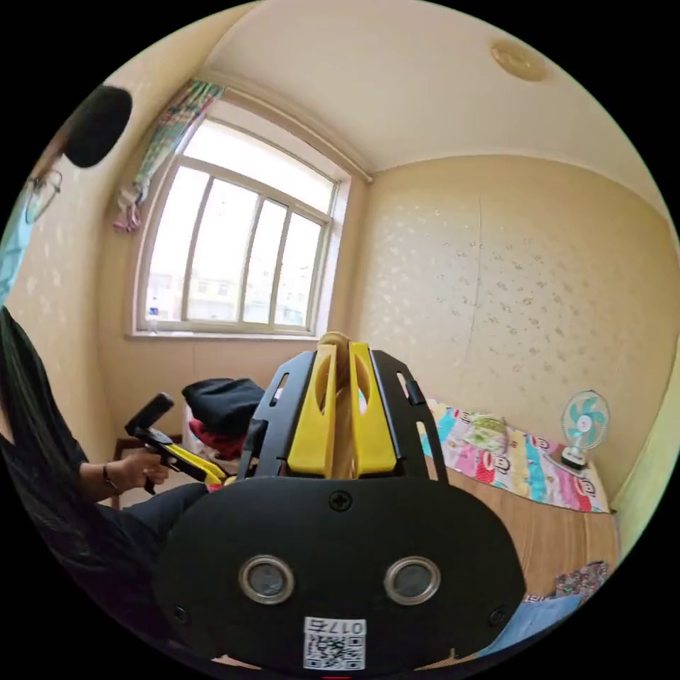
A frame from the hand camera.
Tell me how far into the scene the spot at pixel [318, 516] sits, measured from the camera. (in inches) 1.5 in.
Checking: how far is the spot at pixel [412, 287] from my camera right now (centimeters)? 160.3 cm.
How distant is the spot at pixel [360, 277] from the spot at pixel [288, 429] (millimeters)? 2045 mm.
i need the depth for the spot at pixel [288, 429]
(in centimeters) 6.8 cm.
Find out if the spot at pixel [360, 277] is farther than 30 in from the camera Yes.
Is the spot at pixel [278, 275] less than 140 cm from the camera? No.
